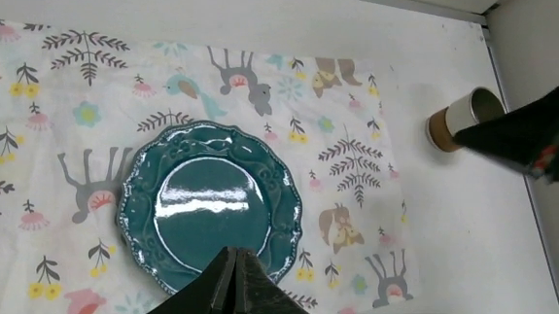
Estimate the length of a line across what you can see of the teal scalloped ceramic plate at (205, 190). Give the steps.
Actual span ≈ 20.5 cm
Opposite edges: (118, 214), (299, 195)
Span in pixels = sqrt((299 - 118)^2 + (214 - 195)^2) = 182 px
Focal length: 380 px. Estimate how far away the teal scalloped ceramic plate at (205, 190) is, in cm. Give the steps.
Depth = focal length * actual span / span in pixels = 380 * 20.5 / 182 = 42.8 cm
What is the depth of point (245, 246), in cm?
42.6
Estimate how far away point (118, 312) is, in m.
0.36
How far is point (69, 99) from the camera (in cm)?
38.6
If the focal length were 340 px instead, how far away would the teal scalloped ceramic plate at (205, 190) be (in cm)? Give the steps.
Depth = focal length * actual span / span in pixels = 340 * 20.5 / 182 = 38.3 cm
